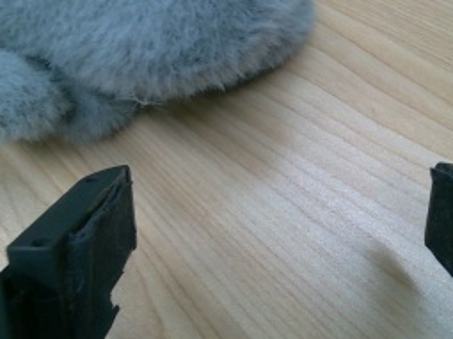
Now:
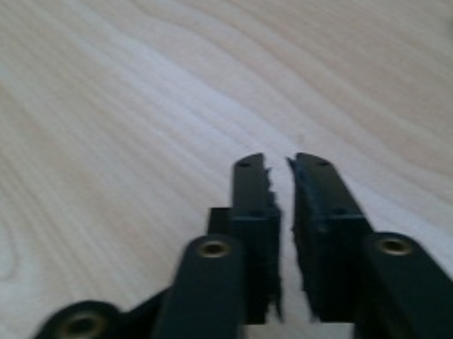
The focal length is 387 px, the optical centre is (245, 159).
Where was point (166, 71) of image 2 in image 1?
hidden
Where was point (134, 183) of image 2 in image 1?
[201, 161]
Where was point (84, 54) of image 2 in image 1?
hidden
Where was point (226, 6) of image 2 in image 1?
out of view
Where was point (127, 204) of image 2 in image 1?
[194, 183]
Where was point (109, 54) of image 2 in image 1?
hidden
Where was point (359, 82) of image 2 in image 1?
[431, 55]
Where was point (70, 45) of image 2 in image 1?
hidden
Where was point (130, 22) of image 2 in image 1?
hidden
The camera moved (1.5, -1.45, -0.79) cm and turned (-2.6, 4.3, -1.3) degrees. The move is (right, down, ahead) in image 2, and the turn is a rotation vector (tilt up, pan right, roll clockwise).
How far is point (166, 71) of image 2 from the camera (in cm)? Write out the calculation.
Same point in image 1: hidden, so can't triangulate
Depth by eye ≈ 16.4 cm
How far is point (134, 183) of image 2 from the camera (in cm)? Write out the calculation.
Same point in image 1: (201, 161)
Lens distortion: small
Without the rotation = (201, 161) rotated by (2.6, -4.3, 1.3) degrees = (171, 142)
Parallax in y = 142 - 183 = -41 px
Pixels from centre = 142 - 159 = -17 px
Depth = (focal length · move down - pixels from centre · move ahead) / parallax = (387 · (-1.45) - (-17) · (-0.79)) / (-41) = (-561.15 - 13.43) / (-41) = -574.58 / (-41) = 14.0 cm
